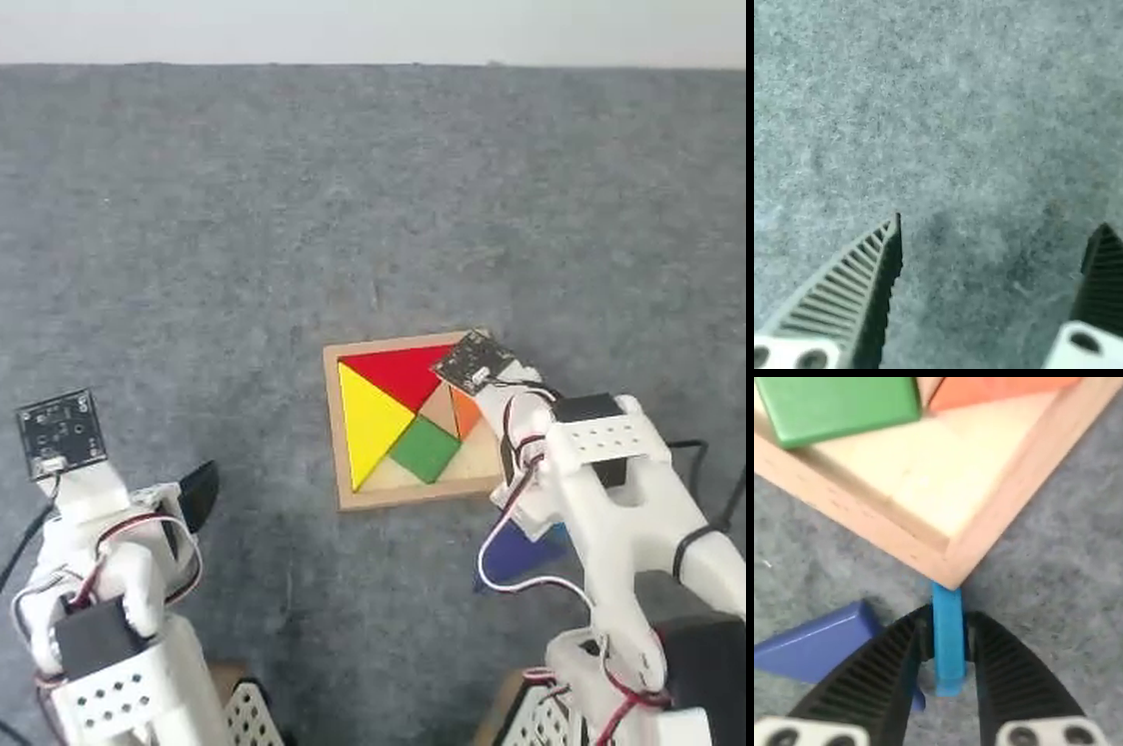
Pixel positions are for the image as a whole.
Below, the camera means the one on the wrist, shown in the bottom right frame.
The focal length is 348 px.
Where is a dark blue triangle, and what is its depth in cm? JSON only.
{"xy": [813, 642], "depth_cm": 11.6}
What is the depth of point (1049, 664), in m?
0.13
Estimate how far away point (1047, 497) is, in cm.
10.2
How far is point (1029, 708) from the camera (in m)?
0.08
